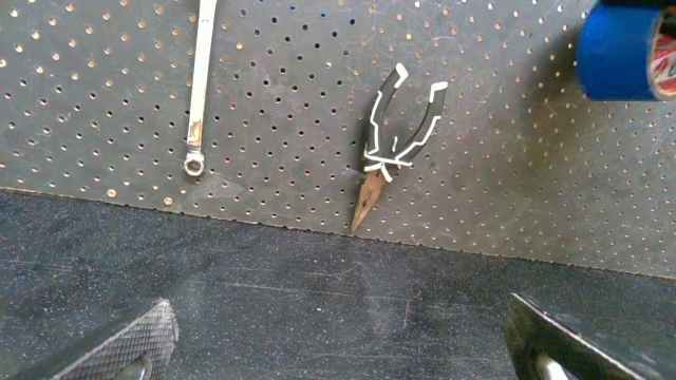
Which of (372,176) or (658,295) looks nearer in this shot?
(372,176)

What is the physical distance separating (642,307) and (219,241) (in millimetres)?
474

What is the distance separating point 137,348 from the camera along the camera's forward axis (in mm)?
85

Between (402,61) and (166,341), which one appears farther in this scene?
(402,61)

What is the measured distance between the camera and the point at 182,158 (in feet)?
1.08

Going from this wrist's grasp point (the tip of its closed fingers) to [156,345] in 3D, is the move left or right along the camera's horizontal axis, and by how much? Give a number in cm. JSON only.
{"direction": "left", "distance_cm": 4.7}

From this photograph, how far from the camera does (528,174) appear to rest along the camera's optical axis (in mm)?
367

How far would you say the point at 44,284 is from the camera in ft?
0.82

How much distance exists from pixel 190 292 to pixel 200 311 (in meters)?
0.02

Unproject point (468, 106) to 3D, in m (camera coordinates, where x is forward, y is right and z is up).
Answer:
(0.330, 0.133, 0.082)

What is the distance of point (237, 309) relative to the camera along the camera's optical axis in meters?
0.27

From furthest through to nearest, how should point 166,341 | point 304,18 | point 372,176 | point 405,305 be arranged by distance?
point 372,176, point 405,305, point 304,18, point 166,341

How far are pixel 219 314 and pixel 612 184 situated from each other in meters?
0.43

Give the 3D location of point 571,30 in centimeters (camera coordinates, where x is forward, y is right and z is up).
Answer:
(31.1, 22.1, 14.8)

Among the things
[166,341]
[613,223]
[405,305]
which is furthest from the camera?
[613,223]

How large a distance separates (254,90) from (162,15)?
0.304ft

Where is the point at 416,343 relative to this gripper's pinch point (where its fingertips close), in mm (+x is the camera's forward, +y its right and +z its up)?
(180, 70, -88)

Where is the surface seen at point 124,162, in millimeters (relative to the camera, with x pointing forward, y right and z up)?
(324, -197, 28)

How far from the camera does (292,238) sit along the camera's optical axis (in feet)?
1.16

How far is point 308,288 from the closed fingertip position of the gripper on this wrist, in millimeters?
212

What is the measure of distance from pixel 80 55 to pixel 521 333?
359 millimetres

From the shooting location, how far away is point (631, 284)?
42.1cm

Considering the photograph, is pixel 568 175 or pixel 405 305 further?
pixel 568 175

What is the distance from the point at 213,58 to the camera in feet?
0.97

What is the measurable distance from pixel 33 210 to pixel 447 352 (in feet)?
1.26

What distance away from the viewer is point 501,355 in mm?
286

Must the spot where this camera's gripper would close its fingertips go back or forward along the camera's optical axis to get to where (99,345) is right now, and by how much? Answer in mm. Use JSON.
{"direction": "back", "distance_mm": 23}
